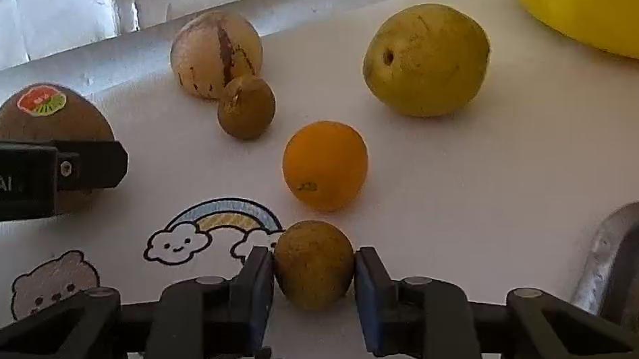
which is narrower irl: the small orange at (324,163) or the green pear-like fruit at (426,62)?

small orange

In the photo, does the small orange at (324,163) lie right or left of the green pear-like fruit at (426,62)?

left

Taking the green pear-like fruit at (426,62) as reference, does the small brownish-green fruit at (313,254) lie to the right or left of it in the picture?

left

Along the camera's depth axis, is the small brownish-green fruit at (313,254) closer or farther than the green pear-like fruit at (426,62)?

closer

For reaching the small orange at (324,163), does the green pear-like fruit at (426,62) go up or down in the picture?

down

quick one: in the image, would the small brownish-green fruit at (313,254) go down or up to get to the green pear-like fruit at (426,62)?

up

